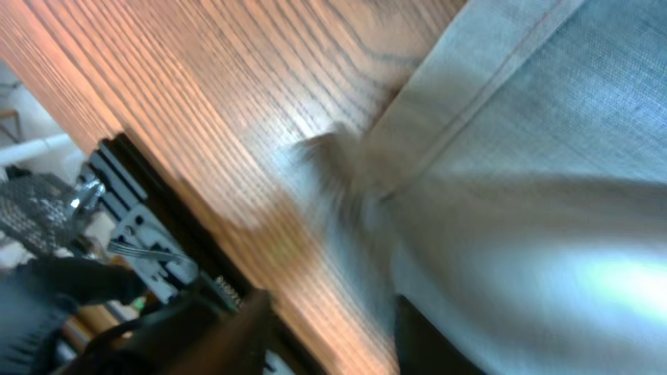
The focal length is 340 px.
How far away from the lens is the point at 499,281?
182 millimetres

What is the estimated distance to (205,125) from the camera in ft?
0.73

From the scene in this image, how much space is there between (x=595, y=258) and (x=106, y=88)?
318 mm

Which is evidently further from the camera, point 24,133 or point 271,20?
point 24,133

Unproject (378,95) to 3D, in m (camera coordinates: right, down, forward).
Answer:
(0.022, -0.047, 0.171)

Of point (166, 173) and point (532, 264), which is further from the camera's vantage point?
point (166, 173)

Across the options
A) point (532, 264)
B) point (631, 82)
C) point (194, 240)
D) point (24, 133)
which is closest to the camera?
point (631, 82)

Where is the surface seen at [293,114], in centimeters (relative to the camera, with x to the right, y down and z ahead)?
(-2.4, -4.2, 19.4)

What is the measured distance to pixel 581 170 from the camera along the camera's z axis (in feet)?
0.48

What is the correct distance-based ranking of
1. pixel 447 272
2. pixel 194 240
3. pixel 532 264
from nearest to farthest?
pixel 532 264 → pixel 447 272 → pixel 194 240

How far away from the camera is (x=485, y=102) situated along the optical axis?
0.15 metres

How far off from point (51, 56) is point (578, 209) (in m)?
0.35

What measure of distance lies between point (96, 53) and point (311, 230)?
19.3 cm

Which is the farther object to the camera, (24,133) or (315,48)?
(24,133)

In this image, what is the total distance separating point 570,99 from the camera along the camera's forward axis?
0.14m

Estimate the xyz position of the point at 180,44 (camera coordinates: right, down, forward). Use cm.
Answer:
(-9.3, -8.7, 20.3)

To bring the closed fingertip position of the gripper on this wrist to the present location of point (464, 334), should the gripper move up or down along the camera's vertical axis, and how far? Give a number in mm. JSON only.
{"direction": "down", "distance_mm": 55}

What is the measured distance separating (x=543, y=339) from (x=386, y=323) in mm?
94

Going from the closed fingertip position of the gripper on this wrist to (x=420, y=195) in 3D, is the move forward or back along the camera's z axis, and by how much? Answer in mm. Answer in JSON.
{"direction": "forward", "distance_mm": 88}

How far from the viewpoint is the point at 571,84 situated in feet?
0.45

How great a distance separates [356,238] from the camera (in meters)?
0.21

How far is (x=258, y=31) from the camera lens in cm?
18.0

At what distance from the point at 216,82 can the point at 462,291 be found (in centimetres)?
19.1

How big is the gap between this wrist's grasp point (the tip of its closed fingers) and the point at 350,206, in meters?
0.11

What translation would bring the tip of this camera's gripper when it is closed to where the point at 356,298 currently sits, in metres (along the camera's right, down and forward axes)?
(0.016, 0.042, 0.138)

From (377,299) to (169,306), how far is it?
0.457 feet

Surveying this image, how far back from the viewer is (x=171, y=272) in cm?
25.6
